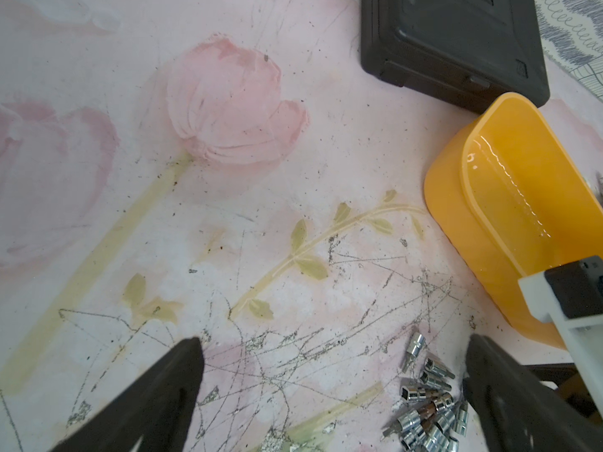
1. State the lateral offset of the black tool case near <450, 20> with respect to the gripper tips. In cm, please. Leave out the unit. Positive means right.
+11.3
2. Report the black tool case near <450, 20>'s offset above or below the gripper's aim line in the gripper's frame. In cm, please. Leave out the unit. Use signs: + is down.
-10.6
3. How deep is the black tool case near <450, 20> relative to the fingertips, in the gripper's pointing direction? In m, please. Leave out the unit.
0.255
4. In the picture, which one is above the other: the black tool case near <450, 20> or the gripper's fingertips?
the black tool case near <450, 20>
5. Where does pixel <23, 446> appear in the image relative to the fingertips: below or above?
below
